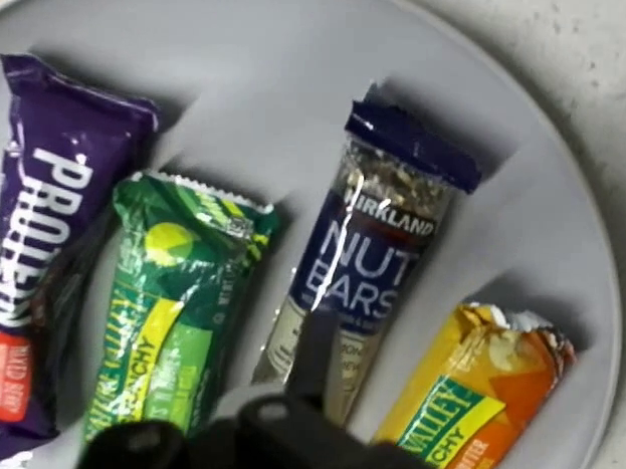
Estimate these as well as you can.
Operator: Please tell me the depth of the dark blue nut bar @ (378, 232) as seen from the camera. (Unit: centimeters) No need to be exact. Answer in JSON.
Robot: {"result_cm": 23}
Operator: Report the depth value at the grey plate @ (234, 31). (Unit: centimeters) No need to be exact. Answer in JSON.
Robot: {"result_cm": 23}
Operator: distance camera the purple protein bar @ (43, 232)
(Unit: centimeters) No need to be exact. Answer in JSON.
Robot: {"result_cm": 24}
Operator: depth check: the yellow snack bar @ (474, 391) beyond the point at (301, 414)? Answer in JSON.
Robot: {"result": true}
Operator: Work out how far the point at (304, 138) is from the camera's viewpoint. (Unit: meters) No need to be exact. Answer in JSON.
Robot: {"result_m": 0.24}
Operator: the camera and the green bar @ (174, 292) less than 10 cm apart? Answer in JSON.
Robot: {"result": false}
